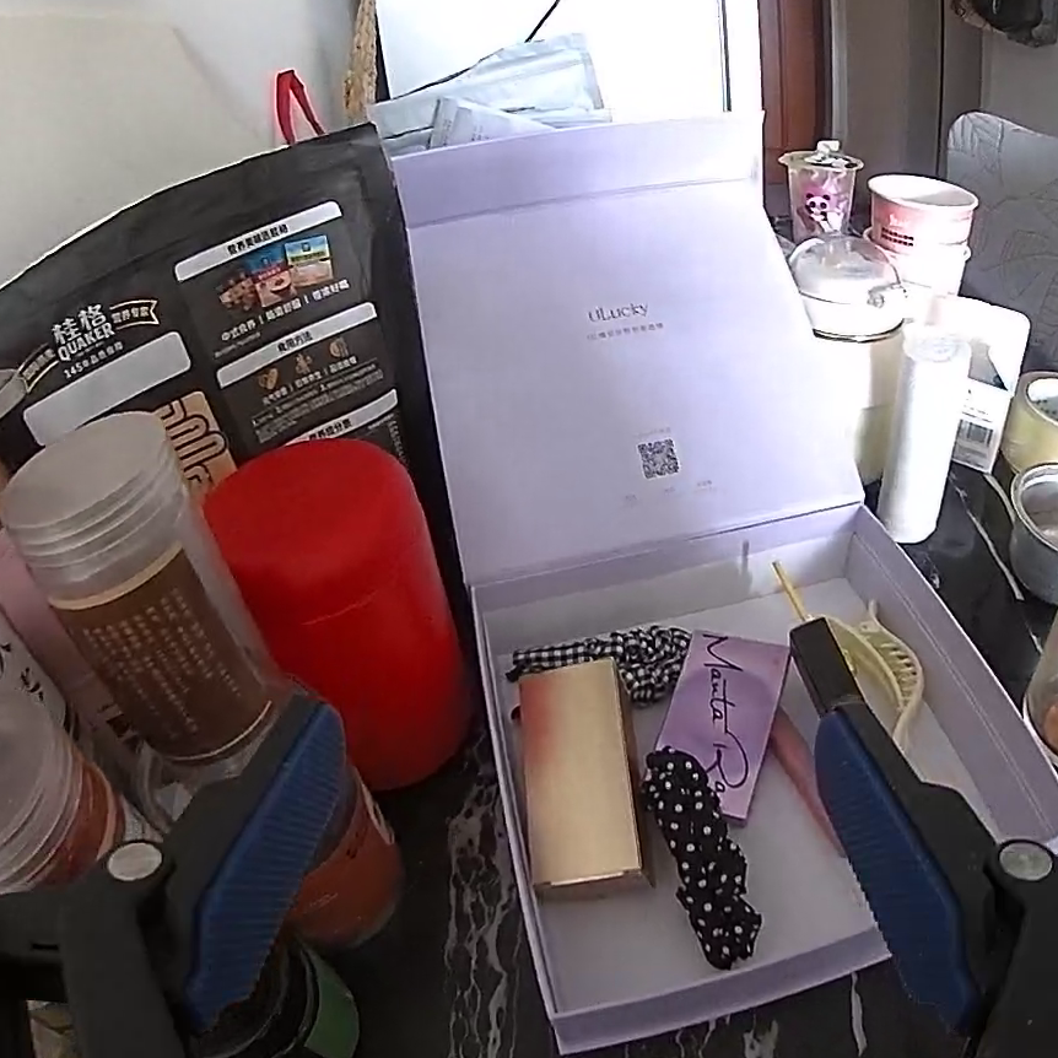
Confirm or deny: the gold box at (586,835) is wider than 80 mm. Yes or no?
No
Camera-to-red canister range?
About 276 mm
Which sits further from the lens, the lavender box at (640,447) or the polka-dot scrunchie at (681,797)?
The lavender box
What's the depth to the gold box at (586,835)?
About 276 mm
